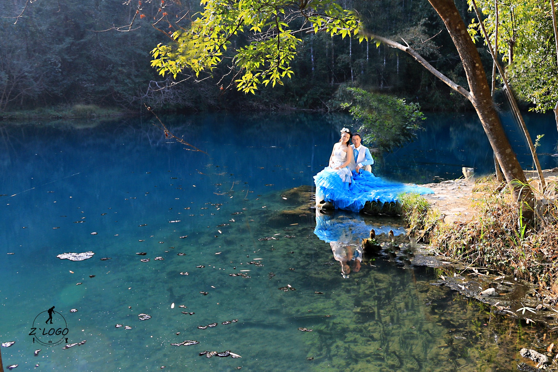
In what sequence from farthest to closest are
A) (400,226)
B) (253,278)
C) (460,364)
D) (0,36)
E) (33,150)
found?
(0,36) > (33,150) > (400,226) > (253,278) > (460,364)

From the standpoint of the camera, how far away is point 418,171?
12.4 meters

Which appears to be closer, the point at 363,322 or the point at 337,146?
the point at 363,322

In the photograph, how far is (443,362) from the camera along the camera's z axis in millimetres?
3676

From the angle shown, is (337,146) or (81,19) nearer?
(337,146)

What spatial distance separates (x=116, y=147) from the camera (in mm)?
18094

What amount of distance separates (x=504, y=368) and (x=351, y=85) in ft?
90.4

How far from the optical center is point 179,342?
4.04 meters

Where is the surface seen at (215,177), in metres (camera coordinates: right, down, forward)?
(-1.76, -0.22, 11.94)

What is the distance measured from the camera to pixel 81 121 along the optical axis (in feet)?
92.9

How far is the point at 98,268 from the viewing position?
5.81 m

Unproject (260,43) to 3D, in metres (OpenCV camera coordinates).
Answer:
(-0.19, -1.50, 4.57)

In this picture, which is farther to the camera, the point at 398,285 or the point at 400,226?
the point at 400,226

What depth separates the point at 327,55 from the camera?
35.4 metres

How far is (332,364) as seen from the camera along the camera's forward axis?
3727 mm

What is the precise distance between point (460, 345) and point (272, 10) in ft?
12.0

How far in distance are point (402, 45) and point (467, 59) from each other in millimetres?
712

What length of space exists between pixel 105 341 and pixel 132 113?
31.6 m

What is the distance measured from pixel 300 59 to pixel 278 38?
32.3 metres

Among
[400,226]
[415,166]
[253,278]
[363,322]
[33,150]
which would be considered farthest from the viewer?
[33,150]

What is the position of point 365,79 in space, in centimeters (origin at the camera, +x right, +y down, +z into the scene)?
(607, -744, 3045)

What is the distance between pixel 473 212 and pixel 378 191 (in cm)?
226

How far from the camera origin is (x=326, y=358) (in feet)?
12.5
